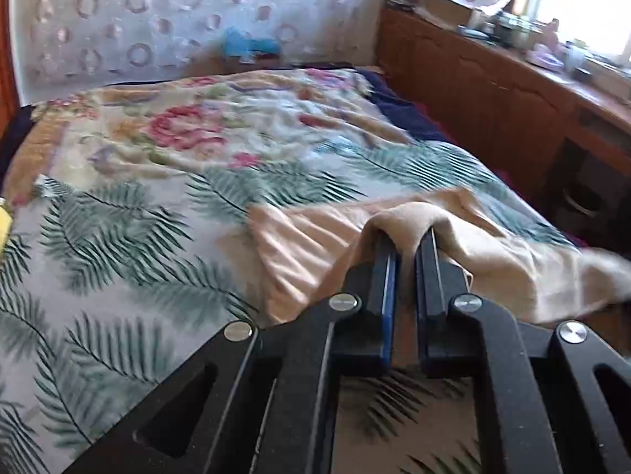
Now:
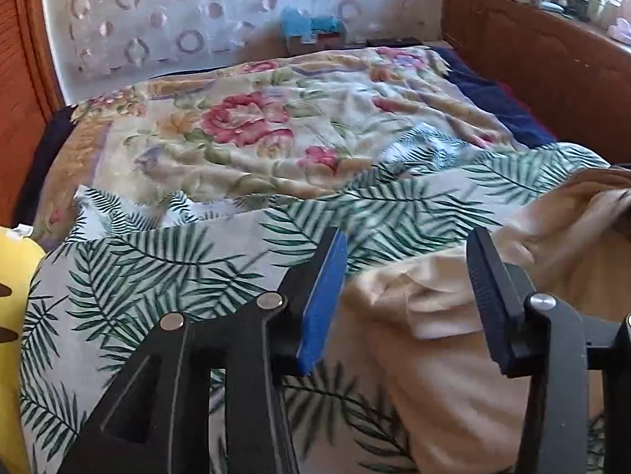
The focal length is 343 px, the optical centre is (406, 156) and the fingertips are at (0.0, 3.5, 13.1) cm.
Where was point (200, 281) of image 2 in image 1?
[142, 219]
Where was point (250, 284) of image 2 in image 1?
[176, 221]
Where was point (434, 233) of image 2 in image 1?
[306, 194]
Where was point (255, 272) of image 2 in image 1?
[179, 213]
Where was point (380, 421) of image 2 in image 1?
[249, 311]
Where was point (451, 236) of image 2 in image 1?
[318, 197]
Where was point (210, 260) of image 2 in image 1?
[150, 206]
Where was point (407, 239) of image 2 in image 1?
[286, 197]
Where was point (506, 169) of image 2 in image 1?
[374, 156]
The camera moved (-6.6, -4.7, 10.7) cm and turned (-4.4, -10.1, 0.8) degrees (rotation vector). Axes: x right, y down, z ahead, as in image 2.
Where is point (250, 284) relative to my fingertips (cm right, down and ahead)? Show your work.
Same point in image 1: (176, 221)
Lens distortion: large, but it mostly cancels out here
Without the rotation = (176, 221) rotated by (4.4, 10.1, -0.8) degrees = (258, 192)
Shift in y = 192 - 284 = -92 px
Pixels from centre = 192 - 156 = 36 px
Depth = (focal length · move down - pixels from centre · move ahead) / shift = (343 · (-4.7) - 36 · 10.7) / (-92) = (-1612.1 - 385.2) / (-92) = -1997.3 / (-92) = 21.7 cm
Right of the camera ≈ -11.3 cm
Down from the camera ≈ 9.2 cm
Offset = (right, down, depth) - fingertips = (-11.3, 9.2, 21.7) - (0.0, 3.5, 13.1) = (-11.3, 5.7, 8.6) cm
Between the fingers? no
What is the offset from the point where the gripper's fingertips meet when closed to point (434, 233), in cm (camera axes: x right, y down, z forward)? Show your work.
Same point in image 1: (306, 194)
Lens distortion: small
Without the rotation = (306, 194) rotated by (4.4, 10.1, -0.8) degrees = (370, 168)
Shift in y = 168 - 233 = -65 px
Pixels from centre = 168 - 156 = 12 px
Depth = (focal length · move down - pixels from centre · move ahead) / shift = (343 · (-4.7) - 12 · 10.7) / (-65) = (-1612.1 - 128.4) / (-65) = -1740.5 / (-65) = 26.8 cm
Right of the camera = (x - centre x) · depth / focal length = (434 - 406) · 26.8 / 343 = 2.2 cm
Down from the camera = (y - centre y) · depth / focal length = (233 - 156) · 26.8 / 343 = 6.0 cm
Offset = (right, down, depth) - fingertips = (2.2, 6.0, 26.8) - (0.0, 3.5, 13.1) = (2.2, 2.5, 13.7) cm
Between the fingers? no
